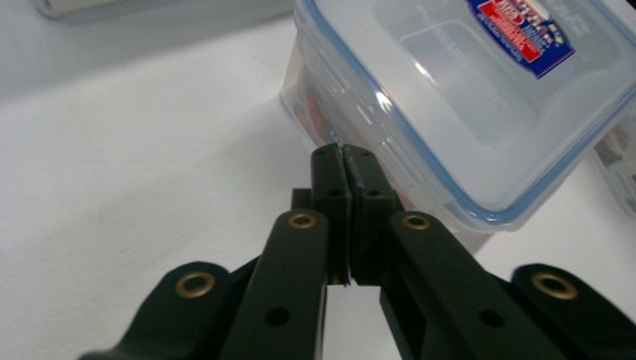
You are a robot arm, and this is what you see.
Operator: Give the 3D distance separating the spot at [117, 147] and the spot at [531, 107]. (Unit: millimeters) Roughly is fine. Tell me briefly.
Robot: Approximately 183 mm.
Operator: Quick one: the spot at [60, 336] or the spot at [117, 147], which is farther out from the camera? Answer in a sentence.
Robot: The spot at [117, 147] is deeper.
Operator: What depth does the camera see the spot at [531, 107] at (millimeters)? Roughly is fine. Tell me briefly.
Robot: Maybe 137 mm.
Operator: Please compare the spot at [339, 294] and the spot at [432, 254] and say which is nearer to the camera. Answer in a sentence.
Robot: It's the spot at [432, 254].
Operator: Estimate the true distance between the spot at [60, 336] and the spot at [141, 83]. (Unit: millimeters) Roughly is fine. Answer in a sentence.
Robot: That's roughly 116 mm.
Operator: So how far away from us is the spot at [141, 83] in this picture (millimeters)? Roughly is fine. Answer in a sentence.
Robot: The camera is 164 mm from the spot at [141, 83].
Operator: How far off is the spot at [198, 158] from whoever took this picture (millimeters)? Roughly is fine. Tell me briefly.
Robot: Roughly 158 mm.
